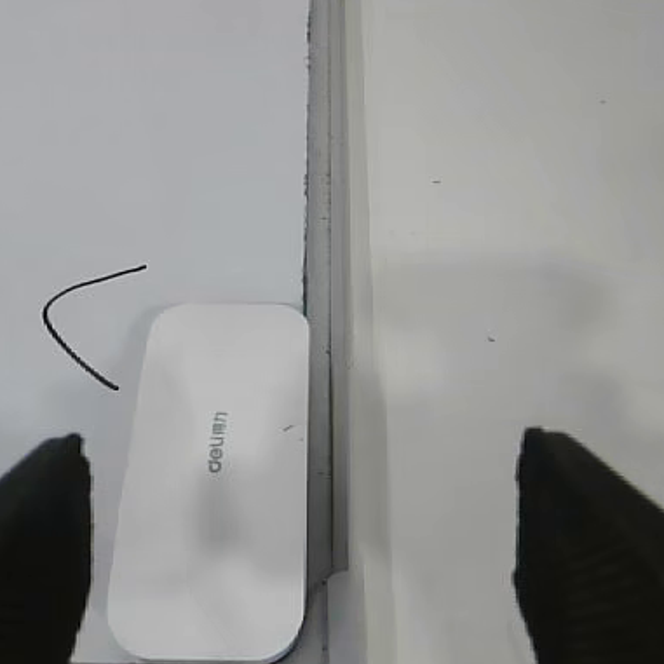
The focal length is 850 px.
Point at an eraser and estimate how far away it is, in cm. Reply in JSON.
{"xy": [211, 480], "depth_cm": 27.8}
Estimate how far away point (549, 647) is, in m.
0.108
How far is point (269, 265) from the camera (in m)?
0.370
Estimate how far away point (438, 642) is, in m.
0.290
